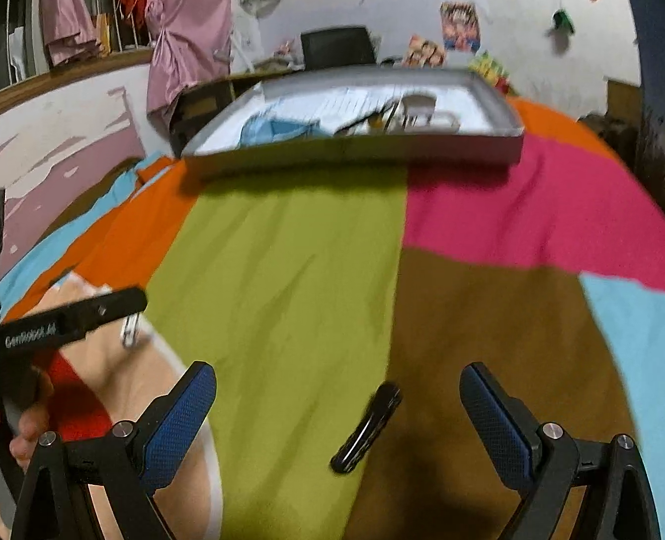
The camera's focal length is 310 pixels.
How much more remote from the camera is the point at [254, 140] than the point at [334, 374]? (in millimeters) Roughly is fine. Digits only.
94
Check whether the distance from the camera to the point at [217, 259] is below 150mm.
No.
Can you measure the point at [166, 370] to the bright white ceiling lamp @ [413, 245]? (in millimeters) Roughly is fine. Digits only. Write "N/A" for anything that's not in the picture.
N/A
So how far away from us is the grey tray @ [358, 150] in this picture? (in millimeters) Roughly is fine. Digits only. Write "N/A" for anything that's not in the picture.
250
